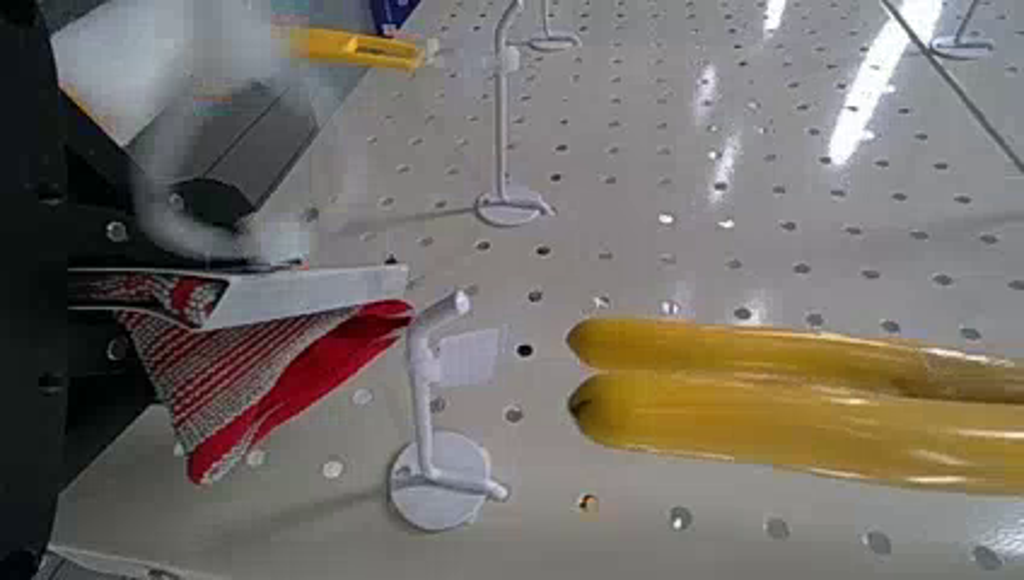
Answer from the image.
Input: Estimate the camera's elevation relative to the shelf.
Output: About 6.7 inches.
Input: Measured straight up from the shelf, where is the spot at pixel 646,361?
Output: About 3.0 inches.
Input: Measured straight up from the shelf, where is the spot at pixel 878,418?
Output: About 4.1 inches.
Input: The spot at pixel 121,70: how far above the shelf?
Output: About 3.3 inches.
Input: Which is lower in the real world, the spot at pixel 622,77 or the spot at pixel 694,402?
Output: The spot at pixel 622,77.
